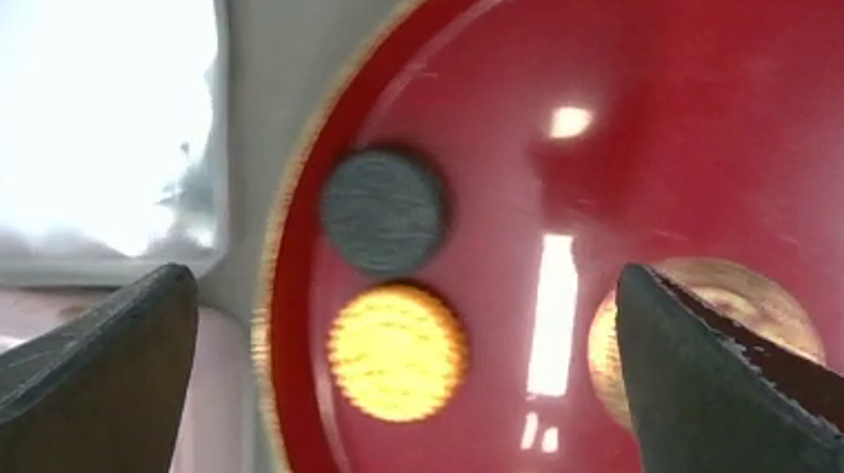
Operator: will need to grip the black cookie at <385, 200>, how wide is it
[centimeters] A rough figure will do. Digits only.
Robot: 4
Operator: The orange cookie at <394, 340> less wide than 2.1 cm? Reply YES or NO.
Robot: NO
Operator: Let me know the depth of the red plate at <700, 69>. [centimeters] A rough figure will do. Digits only.
Robot: 28
